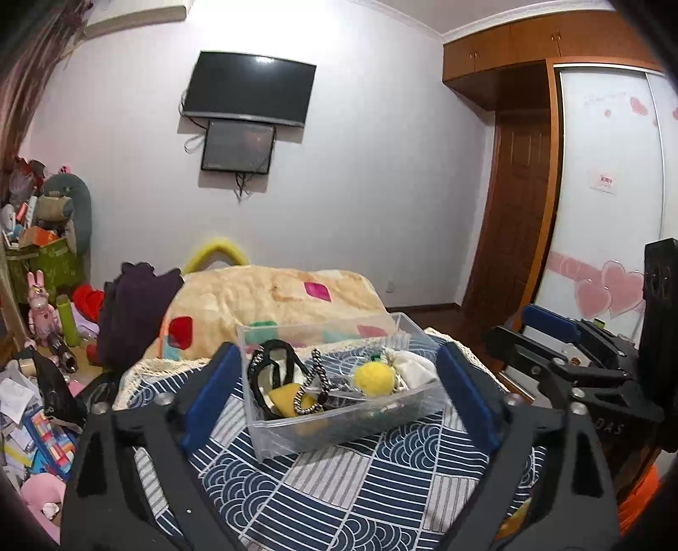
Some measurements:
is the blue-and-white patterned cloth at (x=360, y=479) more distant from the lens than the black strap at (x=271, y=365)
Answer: no
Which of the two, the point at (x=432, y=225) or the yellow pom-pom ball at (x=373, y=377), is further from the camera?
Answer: the point at (x=432, y=225)
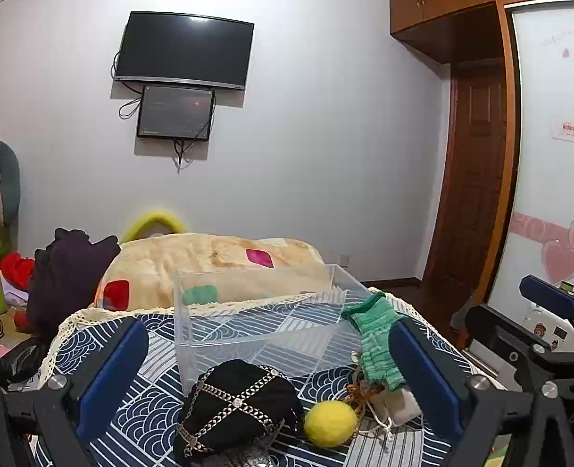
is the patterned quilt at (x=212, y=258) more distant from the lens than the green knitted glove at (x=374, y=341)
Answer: yes
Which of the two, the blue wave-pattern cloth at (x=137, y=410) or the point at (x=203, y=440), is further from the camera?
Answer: the blue wave-pattern cloth at (x=137, y=410)
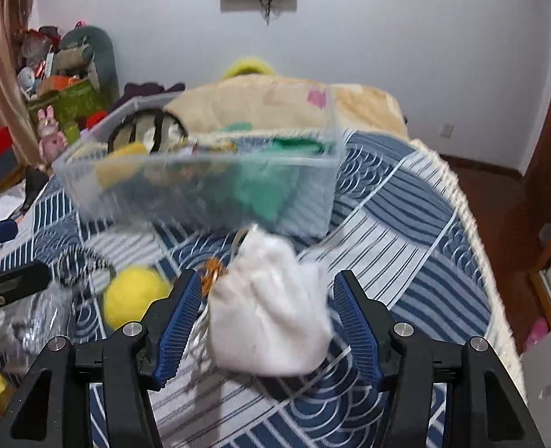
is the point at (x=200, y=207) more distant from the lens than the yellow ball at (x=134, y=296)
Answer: yes
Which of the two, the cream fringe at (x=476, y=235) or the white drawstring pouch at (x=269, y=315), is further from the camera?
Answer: the cream fringe
